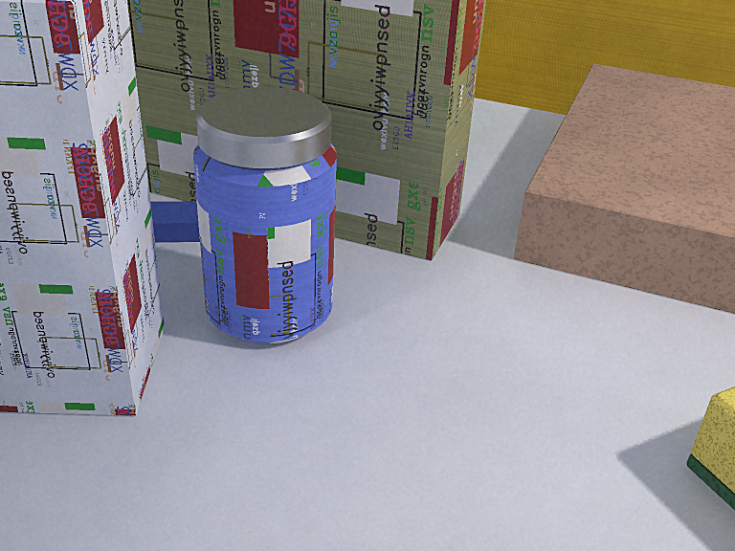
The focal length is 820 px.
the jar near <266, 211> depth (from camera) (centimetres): 34
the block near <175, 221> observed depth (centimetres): 45
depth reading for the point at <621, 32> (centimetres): 87
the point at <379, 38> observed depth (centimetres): 40
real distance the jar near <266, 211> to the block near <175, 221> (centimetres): 13
